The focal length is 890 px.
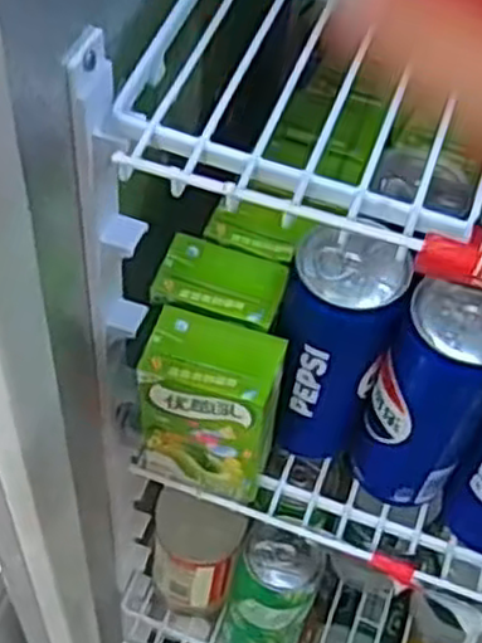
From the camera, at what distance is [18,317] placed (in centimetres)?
35.2

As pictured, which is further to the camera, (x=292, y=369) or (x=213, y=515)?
(x=213, y=515)

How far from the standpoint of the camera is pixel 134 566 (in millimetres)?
676

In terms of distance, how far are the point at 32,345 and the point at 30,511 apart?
0.391 feet

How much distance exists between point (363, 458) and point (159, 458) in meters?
0.113

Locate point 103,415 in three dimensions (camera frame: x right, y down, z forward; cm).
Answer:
(-7.6, 5.3, 49.1)

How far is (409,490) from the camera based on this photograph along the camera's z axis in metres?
0.483

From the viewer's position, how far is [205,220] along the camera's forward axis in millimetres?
480

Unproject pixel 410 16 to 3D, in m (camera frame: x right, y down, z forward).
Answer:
(0.035, -0.063, 0.194)

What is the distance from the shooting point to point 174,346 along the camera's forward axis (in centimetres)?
42.4

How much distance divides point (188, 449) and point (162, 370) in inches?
2.80

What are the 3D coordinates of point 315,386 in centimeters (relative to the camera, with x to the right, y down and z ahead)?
(3.7, 3.4, 45.2)

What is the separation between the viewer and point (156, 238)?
461 millimetres

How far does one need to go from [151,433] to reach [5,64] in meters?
0.238

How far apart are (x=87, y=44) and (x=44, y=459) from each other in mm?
204

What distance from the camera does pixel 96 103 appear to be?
13.36 inches

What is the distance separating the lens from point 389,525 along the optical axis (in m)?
0.502

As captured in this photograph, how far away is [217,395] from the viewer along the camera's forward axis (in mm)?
418

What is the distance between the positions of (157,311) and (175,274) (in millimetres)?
22
